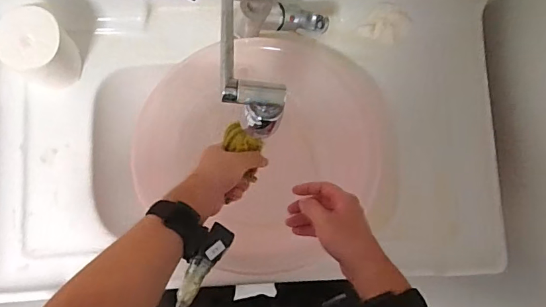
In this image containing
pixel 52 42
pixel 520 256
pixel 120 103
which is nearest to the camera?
pixel 52 42

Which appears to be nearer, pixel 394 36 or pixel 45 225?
pixel 45 225

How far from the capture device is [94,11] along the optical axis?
665 millimetres

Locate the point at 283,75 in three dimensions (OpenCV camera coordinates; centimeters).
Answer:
(1.7, -13.5, 75.3)

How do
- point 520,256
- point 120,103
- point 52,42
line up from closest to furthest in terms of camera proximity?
point 52,42, point 120,103, point 520,256

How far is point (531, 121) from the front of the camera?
76.3 centimetres

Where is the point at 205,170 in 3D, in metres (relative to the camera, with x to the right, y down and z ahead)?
(-0.087, 0.021, 0.564)

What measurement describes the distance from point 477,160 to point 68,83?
67.9 cm

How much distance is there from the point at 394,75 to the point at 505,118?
217 mm

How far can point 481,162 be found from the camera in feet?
2.51

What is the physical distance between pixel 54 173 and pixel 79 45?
204 millimetres

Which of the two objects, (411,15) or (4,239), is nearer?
(4,239)

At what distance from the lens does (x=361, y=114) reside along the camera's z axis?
0.68 metres

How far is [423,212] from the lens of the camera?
788 millimetres

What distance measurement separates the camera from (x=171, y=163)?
729 mm

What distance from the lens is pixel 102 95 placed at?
0.71 meters

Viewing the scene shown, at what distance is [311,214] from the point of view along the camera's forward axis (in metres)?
0.56

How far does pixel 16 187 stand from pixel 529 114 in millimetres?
827

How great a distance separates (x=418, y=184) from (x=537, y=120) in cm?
21.3

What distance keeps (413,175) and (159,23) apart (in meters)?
0.51

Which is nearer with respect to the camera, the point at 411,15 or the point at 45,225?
the point at 45,225

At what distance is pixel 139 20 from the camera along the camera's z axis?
0.69 meters

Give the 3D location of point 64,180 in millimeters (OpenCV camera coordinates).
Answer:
(-322, 41, 665)
